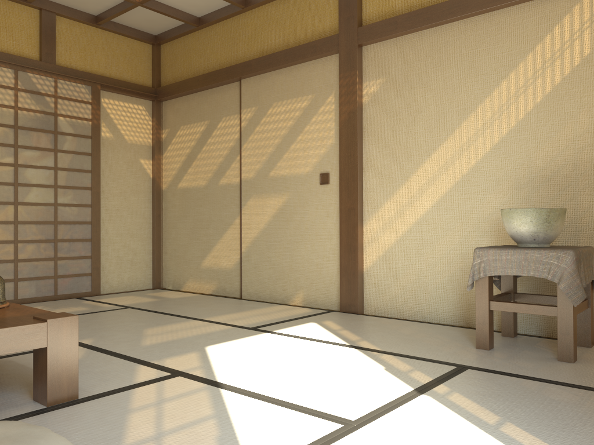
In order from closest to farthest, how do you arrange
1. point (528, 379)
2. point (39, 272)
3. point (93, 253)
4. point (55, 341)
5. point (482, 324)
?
point (55, 341)
point (528, 379)
point (482, 324)
point (39, 272)
point (93, 253)

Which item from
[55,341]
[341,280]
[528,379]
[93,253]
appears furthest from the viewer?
[93,253]

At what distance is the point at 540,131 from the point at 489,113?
37 cm

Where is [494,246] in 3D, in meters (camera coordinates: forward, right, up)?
(3.14, 1.21, -0.15)

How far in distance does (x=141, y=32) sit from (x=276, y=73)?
204cm

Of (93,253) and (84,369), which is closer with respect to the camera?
(84,369)

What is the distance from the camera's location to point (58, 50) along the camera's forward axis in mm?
5268

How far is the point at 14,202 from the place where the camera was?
4837mm

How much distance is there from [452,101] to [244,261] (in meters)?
2.54

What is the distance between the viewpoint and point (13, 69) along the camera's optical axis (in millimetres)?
4839

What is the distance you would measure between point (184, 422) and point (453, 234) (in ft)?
8.32

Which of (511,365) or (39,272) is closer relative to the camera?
(511,365)

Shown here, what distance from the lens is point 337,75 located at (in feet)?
14.7

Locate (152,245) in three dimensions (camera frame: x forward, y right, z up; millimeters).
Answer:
(6097, -1715, -272)

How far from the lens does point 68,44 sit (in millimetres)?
5347

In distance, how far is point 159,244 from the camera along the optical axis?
6101mm

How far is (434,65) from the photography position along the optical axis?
3879 mm

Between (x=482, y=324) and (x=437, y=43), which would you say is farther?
(x=437, y=43)

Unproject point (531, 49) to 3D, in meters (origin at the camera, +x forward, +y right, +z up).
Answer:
(3.43, 1.56, 1.16)

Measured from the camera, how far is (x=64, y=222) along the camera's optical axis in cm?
519

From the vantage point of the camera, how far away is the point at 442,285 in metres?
3.83

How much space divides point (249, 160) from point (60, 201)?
194 cm

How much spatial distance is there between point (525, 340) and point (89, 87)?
4748 millimetres
